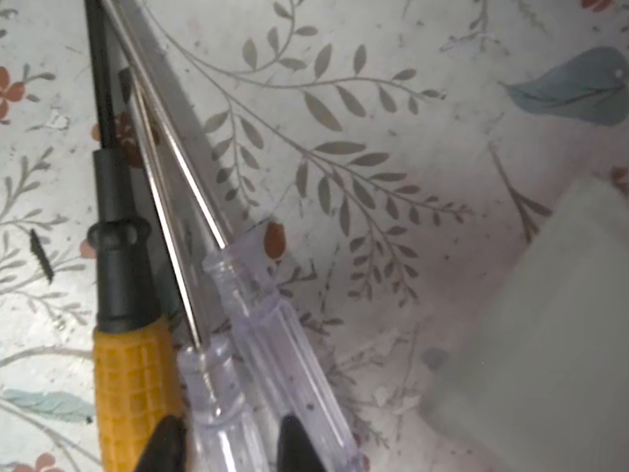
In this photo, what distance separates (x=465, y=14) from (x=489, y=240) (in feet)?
0.189

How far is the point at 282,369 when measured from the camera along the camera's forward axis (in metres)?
0.135

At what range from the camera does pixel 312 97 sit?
0.125 meters

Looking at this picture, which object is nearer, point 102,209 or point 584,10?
point 102,209

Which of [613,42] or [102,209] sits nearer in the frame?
[102,209]

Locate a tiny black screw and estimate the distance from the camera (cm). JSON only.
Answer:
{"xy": [41, 255], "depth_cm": 12.1}

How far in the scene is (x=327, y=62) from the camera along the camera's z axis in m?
0.124

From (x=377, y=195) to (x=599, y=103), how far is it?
0.208ft

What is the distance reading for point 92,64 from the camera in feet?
0.363

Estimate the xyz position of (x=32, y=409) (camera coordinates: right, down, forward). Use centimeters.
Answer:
(-8.1, 4.6, 13.0)

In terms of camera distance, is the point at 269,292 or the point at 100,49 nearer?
the point at 100,49

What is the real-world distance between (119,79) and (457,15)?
3.58 inches

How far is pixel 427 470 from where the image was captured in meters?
0.153

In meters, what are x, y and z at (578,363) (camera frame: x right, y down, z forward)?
(0.044, 0.020, 0.095)

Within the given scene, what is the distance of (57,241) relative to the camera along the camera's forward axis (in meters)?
0.122

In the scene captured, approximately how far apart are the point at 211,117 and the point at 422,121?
5.7 cm

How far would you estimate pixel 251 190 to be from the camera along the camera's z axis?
12.8 centimetres

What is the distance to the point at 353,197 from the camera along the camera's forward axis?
0.436 feet
